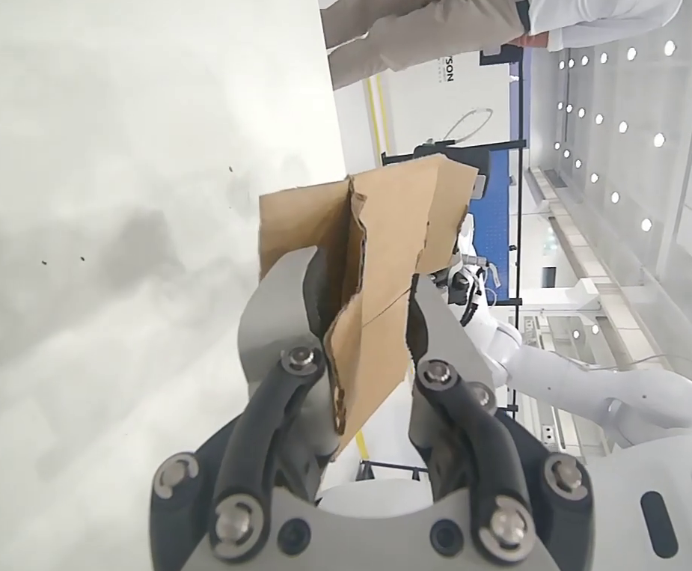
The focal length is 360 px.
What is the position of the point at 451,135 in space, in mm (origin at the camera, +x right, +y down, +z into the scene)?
(858, -1227, 2838)

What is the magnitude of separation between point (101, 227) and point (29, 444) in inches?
5.86

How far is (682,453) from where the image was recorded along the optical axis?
1.170 feet

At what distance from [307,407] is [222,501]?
2.6cm

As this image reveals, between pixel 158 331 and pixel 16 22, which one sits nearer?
pixel 16 22

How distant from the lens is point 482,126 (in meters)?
2.729

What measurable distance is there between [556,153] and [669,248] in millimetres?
3091

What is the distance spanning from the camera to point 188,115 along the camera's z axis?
0.343m

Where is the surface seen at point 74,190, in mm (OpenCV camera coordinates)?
(-185, -65, 250)

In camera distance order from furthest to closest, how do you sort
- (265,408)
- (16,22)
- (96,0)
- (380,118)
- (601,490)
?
(380,118) → (601,490) → (96,0) → (16,22) → (265,408)

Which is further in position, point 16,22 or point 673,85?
point 673,85

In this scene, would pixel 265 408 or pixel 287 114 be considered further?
pixel 287 114

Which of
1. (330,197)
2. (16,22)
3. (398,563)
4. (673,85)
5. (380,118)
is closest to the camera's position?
(398,563)

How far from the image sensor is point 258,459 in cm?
7.0

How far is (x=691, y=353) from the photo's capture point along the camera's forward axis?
4197mm

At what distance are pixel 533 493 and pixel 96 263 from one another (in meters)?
0.300

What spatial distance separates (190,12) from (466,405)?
16.71 inches

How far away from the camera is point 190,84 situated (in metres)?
0.344

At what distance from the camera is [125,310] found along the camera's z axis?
0.288 meters

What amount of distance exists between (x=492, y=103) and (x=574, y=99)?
202.03 inches

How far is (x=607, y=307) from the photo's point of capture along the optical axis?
17.726ft

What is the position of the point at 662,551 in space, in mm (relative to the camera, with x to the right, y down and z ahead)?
(301, 255, 295)

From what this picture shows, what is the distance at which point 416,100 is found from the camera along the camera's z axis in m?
2.788
